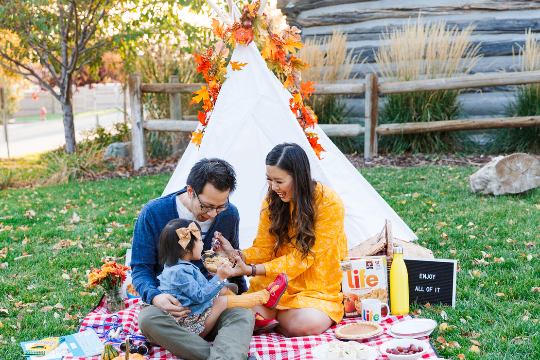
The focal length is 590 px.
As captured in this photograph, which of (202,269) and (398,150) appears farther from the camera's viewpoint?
(398,150)

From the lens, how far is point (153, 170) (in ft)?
29.5

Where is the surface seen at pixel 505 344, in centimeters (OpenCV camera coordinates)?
(121, 85, 314)

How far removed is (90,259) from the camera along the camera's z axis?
481cm

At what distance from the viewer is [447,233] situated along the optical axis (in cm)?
508

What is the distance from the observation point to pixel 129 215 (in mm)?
6126

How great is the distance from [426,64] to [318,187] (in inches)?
235

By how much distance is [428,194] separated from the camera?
6.45 meters

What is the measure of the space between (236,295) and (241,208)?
4.38ft

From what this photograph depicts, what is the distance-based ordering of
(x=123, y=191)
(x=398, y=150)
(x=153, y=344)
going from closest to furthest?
(x=153, y=344) < (x=123, y=191) < (x=398, y=150)

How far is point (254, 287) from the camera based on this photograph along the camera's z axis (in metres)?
3.63

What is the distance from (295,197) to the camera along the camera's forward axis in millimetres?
3437

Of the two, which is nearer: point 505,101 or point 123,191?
point 123,191

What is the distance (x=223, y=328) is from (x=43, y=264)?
7.61 ft

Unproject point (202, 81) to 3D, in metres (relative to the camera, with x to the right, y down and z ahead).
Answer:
(-1.17, -1.70, 10.15)

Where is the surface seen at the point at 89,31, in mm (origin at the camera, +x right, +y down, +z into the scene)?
(-2910, -2386, 9349)

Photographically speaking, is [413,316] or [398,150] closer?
[413,316]

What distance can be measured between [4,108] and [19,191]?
3.64 m

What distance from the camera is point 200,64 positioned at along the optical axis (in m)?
4.43

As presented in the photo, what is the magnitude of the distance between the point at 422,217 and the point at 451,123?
3180 millimetres

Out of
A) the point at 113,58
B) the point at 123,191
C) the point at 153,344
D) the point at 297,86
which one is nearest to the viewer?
the point at 153,344

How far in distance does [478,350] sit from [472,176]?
3.69m

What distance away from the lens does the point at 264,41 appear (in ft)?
14.5
